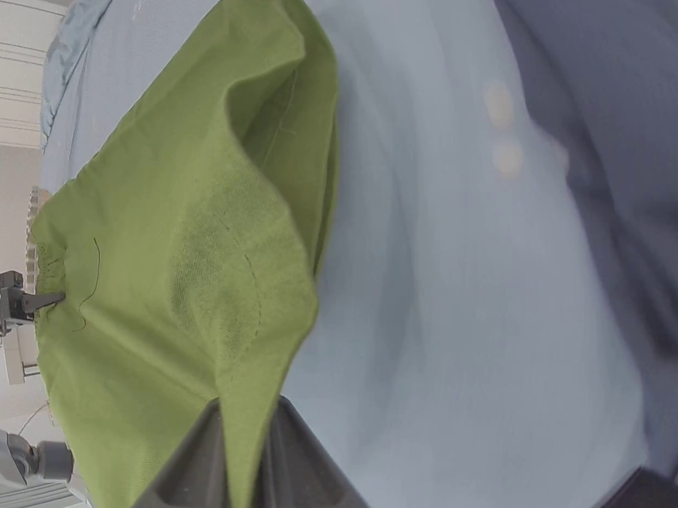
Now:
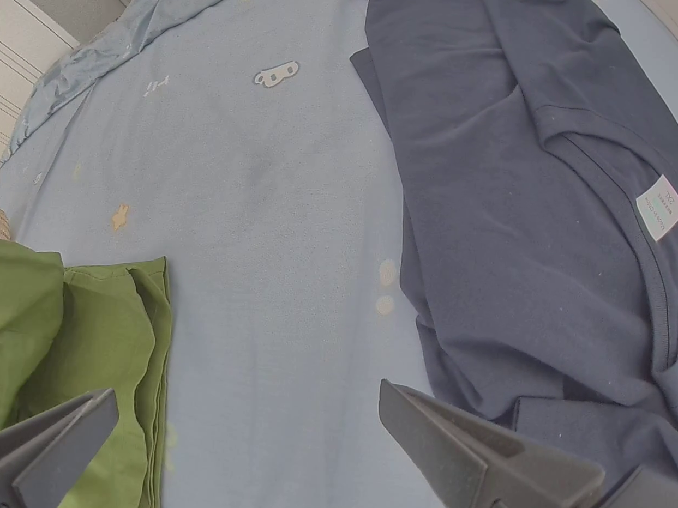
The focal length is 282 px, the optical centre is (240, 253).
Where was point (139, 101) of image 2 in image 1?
[130, 25]
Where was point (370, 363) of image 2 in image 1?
[494, 259]
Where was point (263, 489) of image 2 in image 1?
[343, 457]
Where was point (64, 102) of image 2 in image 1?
[72, 67]
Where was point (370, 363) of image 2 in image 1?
[494, 258]
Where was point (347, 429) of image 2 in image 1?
[463, 373]
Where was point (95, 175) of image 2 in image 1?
[108, 118]
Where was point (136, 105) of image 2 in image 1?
[128, 31]
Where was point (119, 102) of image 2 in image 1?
[114, 38]
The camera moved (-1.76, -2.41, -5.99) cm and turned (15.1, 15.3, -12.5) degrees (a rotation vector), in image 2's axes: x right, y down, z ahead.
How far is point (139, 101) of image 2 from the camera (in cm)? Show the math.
Same point in image 1: (130, 25)
Lens distortion: too large to triangulate
Estimated depth ≈ 41.4 cm
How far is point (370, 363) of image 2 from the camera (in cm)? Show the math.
Same point in image 1: (494, 258)
Lens distortion: too large to triangulate
Estimated depth ≈ 14.3 cm
